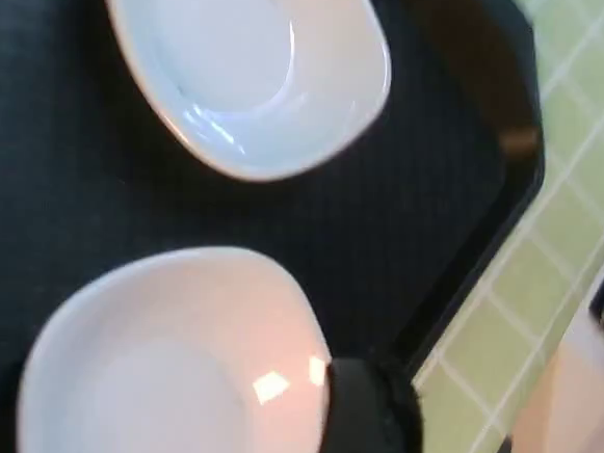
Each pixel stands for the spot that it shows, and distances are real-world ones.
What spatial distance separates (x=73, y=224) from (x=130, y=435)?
76 millimetres

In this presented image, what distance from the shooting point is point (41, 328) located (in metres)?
0.311

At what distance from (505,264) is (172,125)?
197 mm

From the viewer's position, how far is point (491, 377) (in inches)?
17.28

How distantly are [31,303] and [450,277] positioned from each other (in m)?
0.194

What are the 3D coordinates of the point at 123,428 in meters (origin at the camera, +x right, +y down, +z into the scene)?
(-0.060, 0.068, 0.314)

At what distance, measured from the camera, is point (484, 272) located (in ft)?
1.481

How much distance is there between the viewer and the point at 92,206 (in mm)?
332

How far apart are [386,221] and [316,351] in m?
0.087

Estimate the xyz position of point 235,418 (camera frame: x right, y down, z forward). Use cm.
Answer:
(-2.4, 7.0, 34.2)

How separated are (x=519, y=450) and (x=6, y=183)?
267mm

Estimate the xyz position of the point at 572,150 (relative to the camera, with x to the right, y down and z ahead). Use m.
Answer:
(0.142, -0.041, 0.512)

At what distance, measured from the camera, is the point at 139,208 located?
0.344m

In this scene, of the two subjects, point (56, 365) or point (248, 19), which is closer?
point (56, 365)

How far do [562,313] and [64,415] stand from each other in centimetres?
27.4

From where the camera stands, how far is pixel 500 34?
452 millimetres

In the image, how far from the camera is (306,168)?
372 millimetres

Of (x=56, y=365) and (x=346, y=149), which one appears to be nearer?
(x=56, y=365)

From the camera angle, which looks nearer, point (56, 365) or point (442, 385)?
point (56, 365)

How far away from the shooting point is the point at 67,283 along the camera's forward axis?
320 mm

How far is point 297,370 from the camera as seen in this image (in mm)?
349
